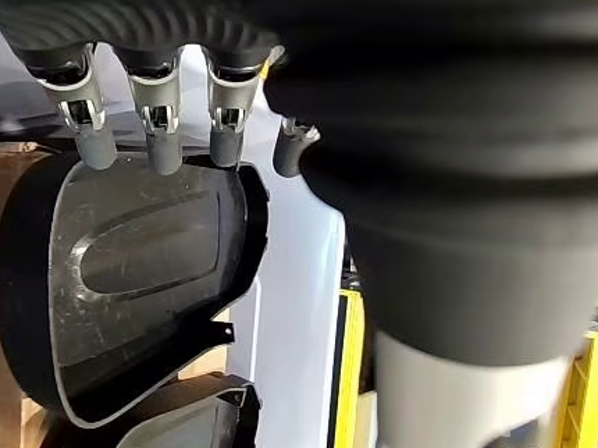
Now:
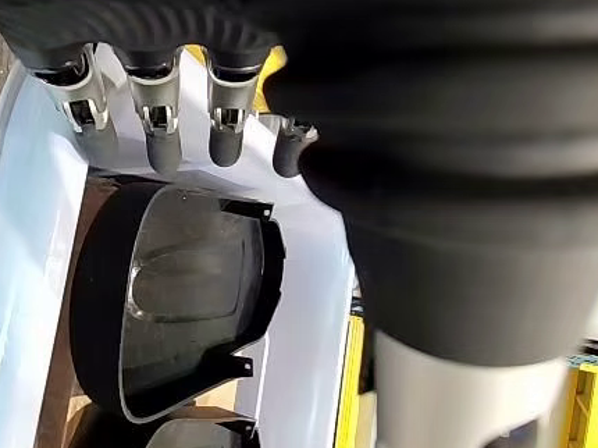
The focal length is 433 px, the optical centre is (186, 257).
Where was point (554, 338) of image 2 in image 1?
on the gripper
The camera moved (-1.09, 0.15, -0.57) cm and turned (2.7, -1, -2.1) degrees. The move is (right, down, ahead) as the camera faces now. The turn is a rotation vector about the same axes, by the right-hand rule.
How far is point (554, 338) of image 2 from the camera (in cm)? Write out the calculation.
In image 1: it moves with the camera, so can't triangulate
Depth ~ 5.5 cm
